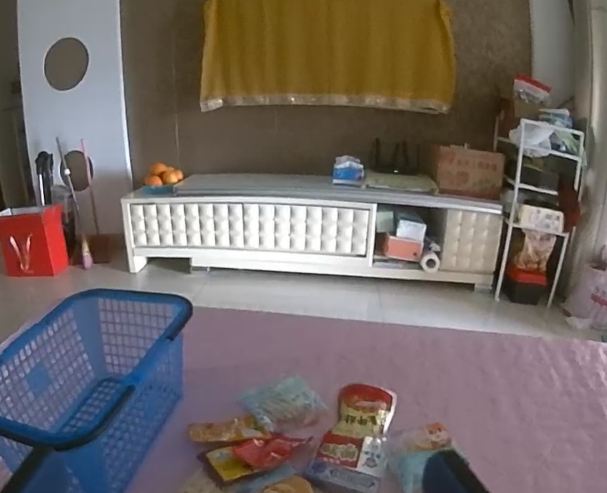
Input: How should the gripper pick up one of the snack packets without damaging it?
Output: Pinch it gently by a sealed edge so the contents aren't crushed and the wrapper doesn't tear.
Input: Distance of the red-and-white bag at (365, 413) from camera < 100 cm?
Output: yes
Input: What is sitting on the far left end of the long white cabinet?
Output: It is a small pile of round orange fruit.
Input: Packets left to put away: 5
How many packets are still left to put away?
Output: There are 5 packets left to put away.
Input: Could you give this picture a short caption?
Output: Living room tidy-up in progress
